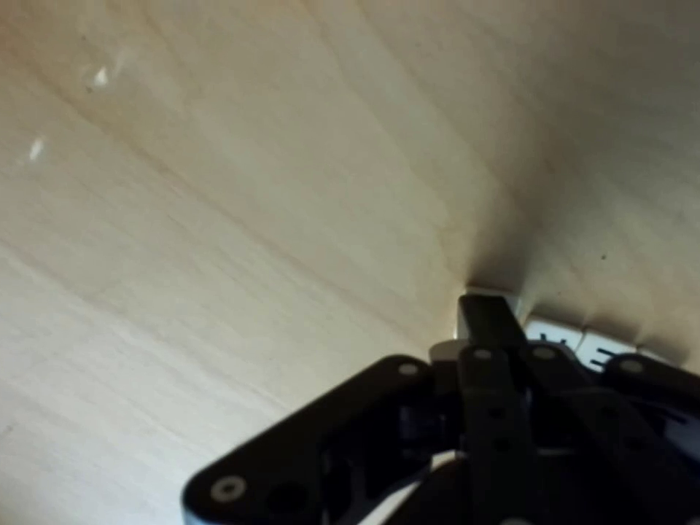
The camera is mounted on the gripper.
lens-to-spot at pixel (1, 310) distance	18.4 cm.
distance from the spot at pixel (508, 505) to the spot at pixel (516, 76)	11.1 cm.
camera range to the spot at pixel (543, 122)	14.6 cm.
the spot at pixel (516, 76) camera distance	14.1 cm.
the spot at pixel (448, 371) depth (from camera)	12.8 cm.
